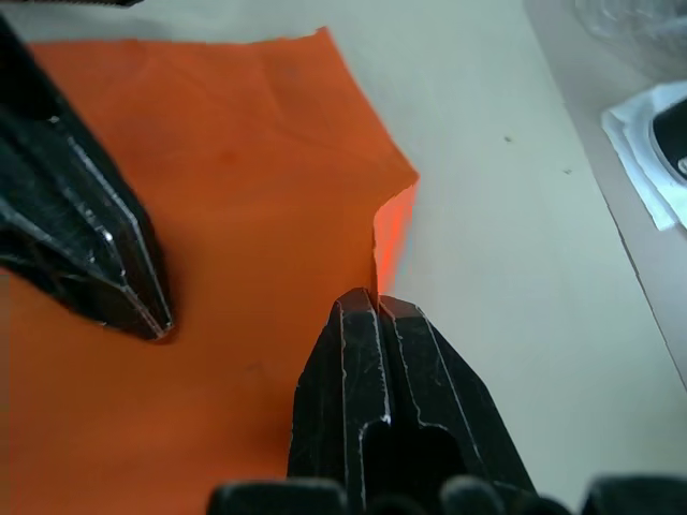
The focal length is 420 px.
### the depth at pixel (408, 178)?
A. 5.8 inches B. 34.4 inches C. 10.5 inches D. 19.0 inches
A

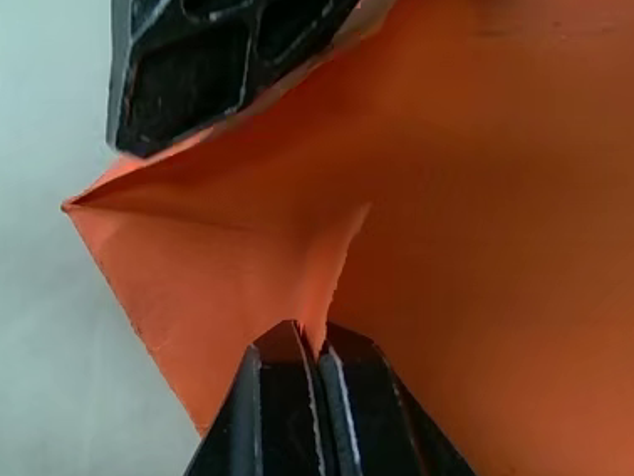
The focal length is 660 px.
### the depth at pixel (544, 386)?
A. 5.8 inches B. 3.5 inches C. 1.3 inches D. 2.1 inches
B

